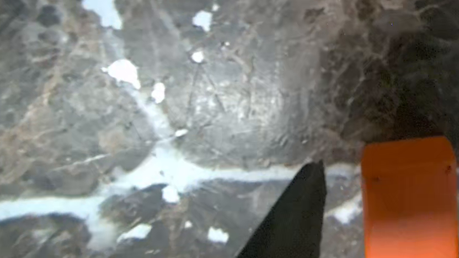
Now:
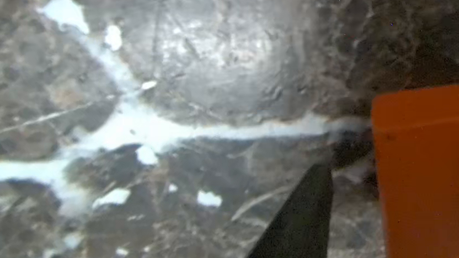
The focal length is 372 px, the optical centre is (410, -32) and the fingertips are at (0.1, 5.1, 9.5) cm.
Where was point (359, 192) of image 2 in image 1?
[345, 232]
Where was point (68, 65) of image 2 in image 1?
[119, 114]
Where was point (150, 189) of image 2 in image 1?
[169, 225]
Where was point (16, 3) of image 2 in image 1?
[87, 63]
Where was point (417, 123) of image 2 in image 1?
[396, 167]
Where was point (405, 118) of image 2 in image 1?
[387, 162]
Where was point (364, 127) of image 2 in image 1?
[353, 172]
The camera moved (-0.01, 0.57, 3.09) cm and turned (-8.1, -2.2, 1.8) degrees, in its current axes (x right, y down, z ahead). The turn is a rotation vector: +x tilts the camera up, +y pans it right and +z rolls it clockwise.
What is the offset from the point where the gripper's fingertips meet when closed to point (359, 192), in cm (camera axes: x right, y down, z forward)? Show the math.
In image 1: (345, 232)
Lens distortion: small, but non-square pixels can throw off triangulation
Depth by eye ≈ 10.7 cm
Right of the camera ≈ -1.5 cm
Down from the camera ≈ 6.0 cm
Offset = (right, down, depth) − fingertips = (-1.5, 6.0, 10.7) − (0.1, 5.1, 9.5) = (-1.6, 0.9, 1.2) cm
Is that point where the fingertips would close? maybe
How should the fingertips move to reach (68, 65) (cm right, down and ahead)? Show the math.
In image 1: (119, 114)
Lens distortion: small
With the camera's turn undone = (119, 114) rotated by (8.1, 2.2, -1.8) degrees = (157, 61)
Shift in x = 157 − 68 = 89 px
Pixels from centre = 157 − 410 = -253 px
Depth = (focal length × move right − pixels from centre × move ahead) ÷ shift = (372 × (-0.01) − (-253) × 3.09) ÷ 89 = (-3.72 − (-781.77)) ÷ 89 = 778.05 ÷ 89 = 8.7 cm
Right of the camera ≈ -8.1 cm
Down from the camera ≈ 2.1 cm
Offset = (right, down, depth) − fingertips = (-8.1, 2.1, 8.7) − (0.1, 5.1, 9.5) = (-8.2, -3.0, -0.8) cm
Is that point where the fingertips would close? no
